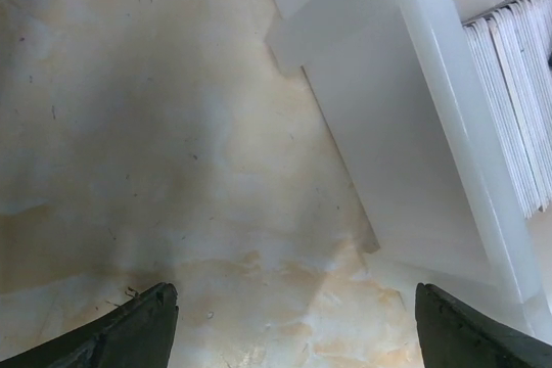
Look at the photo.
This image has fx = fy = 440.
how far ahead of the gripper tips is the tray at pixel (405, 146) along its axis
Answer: 2.3 cm
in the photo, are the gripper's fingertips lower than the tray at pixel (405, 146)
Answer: yes
